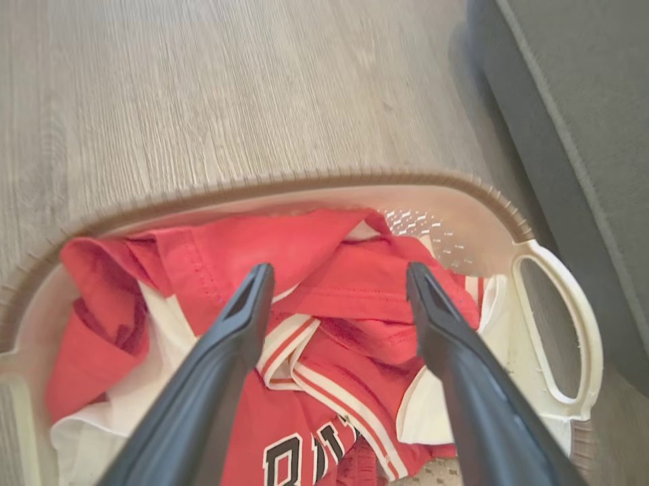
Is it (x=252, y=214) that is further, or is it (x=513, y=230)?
(x=513, y=230)

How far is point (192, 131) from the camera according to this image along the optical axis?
1.077 ft

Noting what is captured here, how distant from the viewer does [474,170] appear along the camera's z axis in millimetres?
393

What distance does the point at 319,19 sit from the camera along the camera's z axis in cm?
39.1

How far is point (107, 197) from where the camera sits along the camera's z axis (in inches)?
11.70

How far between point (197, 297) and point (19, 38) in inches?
14.08

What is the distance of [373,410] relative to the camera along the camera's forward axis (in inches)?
8.67

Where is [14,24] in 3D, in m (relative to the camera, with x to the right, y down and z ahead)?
(-0.299, -0.210, 0.314)

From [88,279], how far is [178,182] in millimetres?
175

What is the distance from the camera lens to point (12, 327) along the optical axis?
0.477 ft

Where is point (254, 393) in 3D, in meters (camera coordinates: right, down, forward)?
(-0.041, 0.089, 0.201)

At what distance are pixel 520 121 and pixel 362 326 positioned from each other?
288 mm

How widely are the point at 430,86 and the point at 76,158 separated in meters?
0.39

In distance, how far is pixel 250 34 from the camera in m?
0.37

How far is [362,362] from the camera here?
0.22 meters

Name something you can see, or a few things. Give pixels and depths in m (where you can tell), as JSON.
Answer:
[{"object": "basket", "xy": [567, 317]}, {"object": "clothing", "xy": [338, 290], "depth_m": 0.195}]

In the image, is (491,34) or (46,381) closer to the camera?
(46,381)

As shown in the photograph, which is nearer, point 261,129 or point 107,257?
point 107,257
